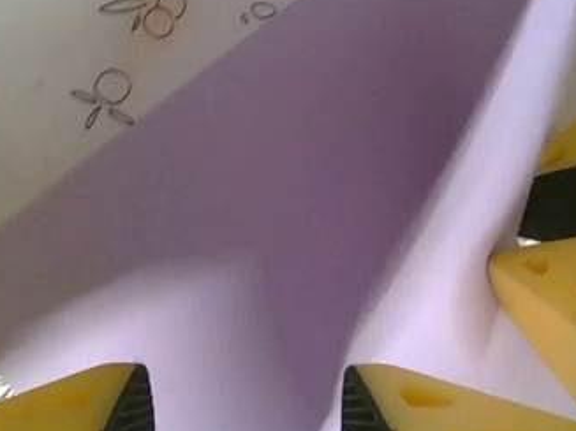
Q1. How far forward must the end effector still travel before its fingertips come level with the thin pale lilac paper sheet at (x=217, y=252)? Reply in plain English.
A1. To be level with the thin pale lilac paper sheet at (x=217, y=252), the gripper must still advance 0.033 meters.

